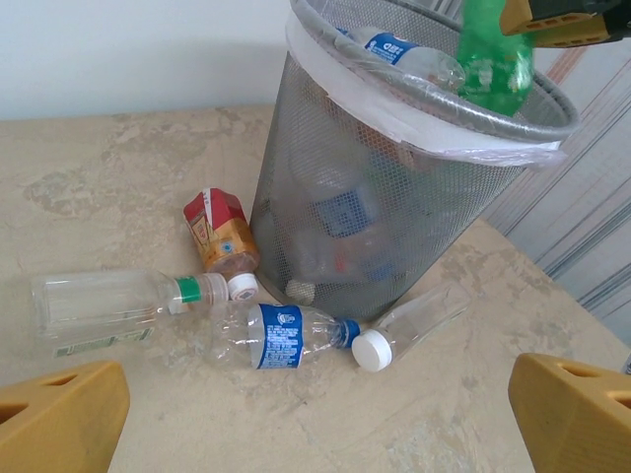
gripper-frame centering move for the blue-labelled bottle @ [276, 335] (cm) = left by 3.5 and down by 16.9
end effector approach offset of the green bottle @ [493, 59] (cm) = 28.3
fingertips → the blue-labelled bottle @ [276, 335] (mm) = 271
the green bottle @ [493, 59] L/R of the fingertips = right
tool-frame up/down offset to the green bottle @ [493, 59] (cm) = up by 6.3
